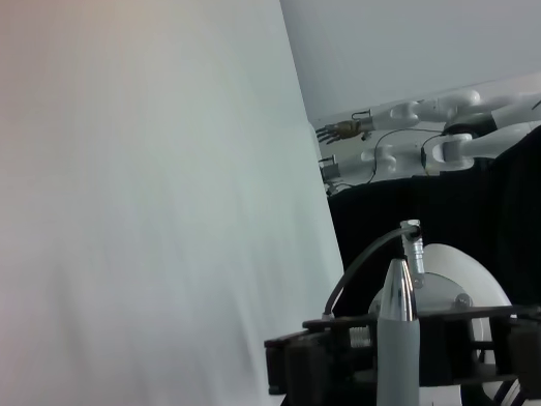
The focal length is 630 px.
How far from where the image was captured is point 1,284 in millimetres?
290

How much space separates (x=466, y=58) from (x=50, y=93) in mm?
530

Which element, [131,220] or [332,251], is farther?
[332,251]

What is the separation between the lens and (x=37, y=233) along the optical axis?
31.6 cm

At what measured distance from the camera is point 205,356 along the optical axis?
1.477 ft

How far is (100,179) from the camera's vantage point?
0.37 metres

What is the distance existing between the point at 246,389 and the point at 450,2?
18.91 inches

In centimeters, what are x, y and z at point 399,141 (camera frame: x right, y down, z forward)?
(40.2, -19.2, 198.5)

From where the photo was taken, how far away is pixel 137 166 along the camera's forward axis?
40.6cm

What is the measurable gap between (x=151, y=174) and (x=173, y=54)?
10.8cm

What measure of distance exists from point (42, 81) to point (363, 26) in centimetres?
49.8

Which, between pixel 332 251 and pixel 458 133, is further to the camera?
pixel 458 133

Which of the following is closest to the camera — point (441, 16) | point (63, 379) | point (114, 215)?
point (63, 379)

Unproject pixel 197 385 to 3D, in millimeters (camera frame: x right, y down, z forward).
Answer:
(-51, 126, 436)

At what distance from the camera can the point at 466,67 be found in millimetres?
734

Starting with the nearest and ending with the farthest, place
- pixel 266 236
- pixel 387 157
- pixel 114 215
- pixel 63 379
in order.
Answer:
pixel 63 379, pixel 114 215, pixel 266 236, pixel 387 157

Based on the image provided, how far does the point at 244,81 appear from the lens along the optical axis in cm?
59.1

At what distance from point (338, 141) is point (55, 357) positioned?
7.146ft

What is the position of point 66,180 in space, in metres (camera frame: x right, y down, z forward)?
(-0.112, -0.012, 0.342)

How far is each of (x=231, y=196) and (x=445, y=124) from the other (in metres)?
1.80

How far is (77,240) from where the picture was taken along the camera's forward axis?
34.2 centimetres

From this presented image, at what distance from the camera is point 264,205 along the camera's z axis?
1.937 ft

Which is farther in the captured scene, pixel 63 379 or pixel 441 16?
pixel 441 16
